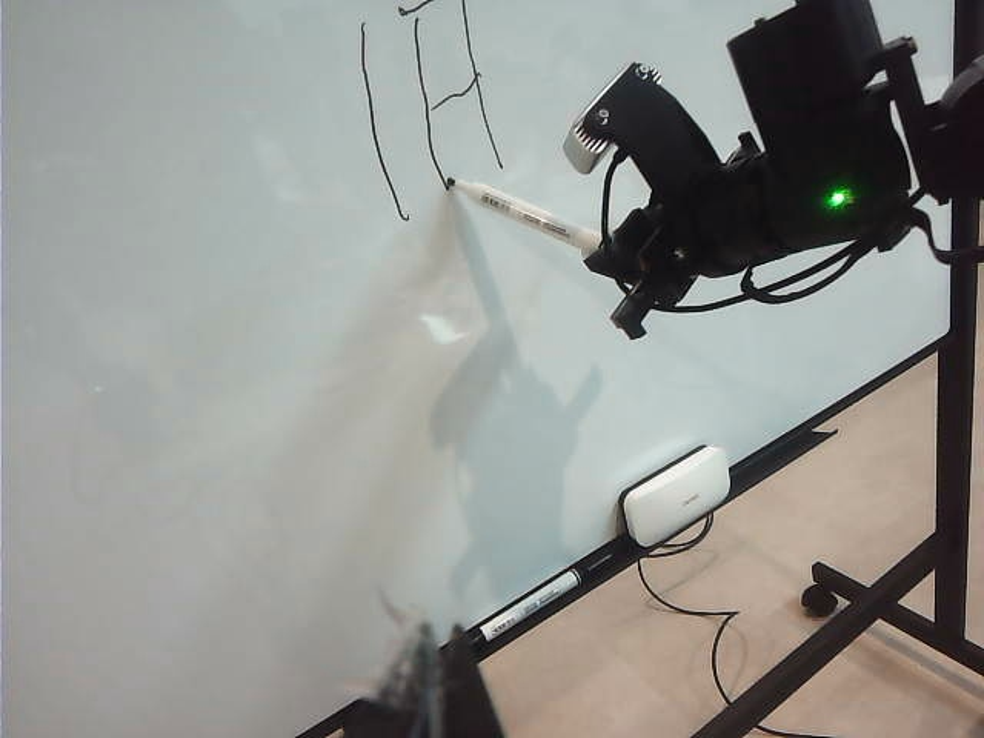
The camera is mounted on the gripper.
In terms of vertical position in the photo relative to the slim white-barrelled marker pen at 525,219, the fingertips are further down.
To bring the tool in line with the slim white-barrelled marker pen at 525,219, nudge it right.
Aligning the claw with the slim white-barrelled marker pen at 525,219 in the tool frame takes 0.8 inches right and 2.9 inches down.
